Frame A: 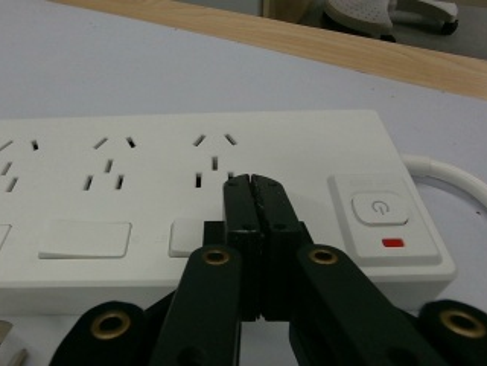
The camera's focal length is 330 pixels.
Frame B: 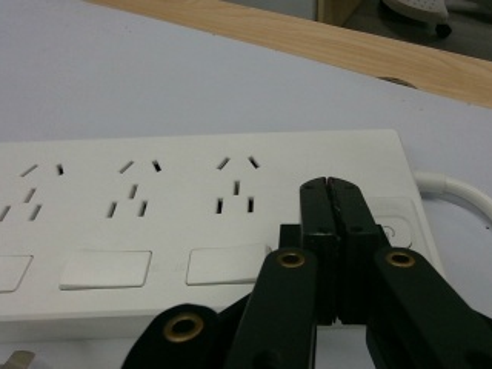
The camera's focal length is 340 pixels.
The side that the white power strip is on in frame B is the left.
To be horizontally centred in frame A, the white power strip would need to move right.
